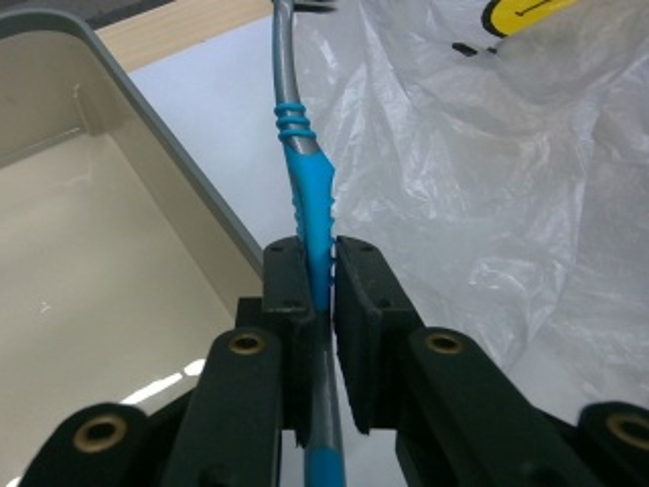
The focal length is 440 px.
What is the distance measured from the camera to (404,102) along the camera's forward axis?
20.9 centimetres

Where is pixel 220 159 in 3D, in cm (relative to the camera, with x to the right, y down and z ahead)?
(-7.5, -6.0, 31.0)

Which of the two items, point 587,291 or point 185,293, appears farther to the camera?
point 587,291

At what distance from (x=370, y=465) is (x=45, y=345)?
185mm

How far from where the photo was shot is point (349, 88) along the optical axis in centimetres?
23.1

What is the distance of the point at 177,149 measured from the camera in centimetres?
19.6

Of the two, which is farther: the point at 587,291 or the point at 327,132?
the point at 587,291

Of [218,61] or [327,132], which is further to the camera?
[218,61]

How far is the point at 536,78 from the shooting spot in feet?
0.654

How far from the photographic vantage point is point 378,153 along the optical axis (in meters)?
0.209

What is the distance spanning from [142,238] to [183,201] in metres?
0.063

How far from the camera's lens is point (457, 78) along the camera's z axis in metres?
0.220

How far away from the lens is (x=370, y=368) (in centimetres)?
7.8

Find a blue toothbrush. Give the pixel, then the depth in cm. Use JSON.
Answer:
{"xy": [311, 203], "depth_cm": 8.7}

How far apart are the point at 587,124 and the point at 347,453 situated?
0.598ft

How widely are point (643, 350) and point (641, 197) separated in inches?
4.34

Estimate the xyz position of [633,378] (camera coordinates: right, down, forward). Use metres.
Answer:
(0.176, 0.077, 0.268)

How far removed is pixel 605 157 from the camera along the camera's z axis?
34.1cm
